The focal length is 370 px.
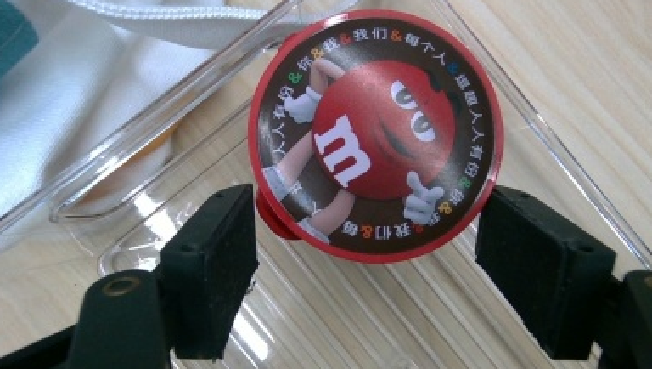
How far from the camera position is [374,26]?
78 mm

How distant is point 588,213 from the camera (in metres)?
0.17

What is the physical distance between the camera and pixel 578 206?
17.3 cm

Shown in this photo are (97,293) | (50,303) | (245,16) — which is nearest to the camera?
(97,293)

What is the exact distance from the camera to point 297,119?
0.253 feet

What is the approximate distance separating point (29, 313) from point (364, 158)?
0.577ft

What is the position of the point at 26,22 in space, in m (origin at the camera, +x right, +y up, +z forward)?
(-0.079, 0.042, 0.099)

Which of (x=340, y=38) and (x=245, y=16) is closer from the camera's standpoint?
(x=340, y=38)

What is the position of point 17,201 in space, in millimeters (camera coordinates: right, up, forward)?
(-92, -5, 112)

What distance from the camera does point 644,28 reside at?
0.18 m

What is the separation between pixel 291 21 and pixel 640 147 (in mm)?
181

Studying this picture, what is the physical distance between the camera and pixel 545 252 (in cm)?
7.1

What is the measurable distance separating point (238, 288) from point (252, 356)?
0.10m

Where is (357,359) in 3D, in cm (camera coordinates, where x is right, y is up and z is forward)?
(1.4, -7.9, 16.6)

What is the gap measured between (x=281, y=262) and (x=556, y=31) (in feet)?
0.57

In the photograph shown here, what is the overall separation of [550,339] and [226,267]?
66 millimetres

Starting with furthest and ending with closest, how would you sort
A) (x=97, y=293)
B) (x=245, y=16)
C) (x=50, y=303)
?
(x=50, y=303), (x=245, y=16), (x=97, y=293)

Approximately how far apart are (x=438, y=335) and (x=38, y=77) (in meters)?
0.18

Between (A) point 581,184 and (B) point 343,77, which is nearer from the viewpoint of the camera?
(B) point 343,77

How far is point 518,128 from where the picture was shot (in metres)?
0.17

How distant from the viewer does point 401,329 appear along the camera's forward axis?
167 mm

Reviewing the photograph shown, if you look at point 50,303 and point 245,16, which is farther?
point 50,303

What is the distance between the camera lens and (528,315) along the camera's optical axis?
7.8 centimetres
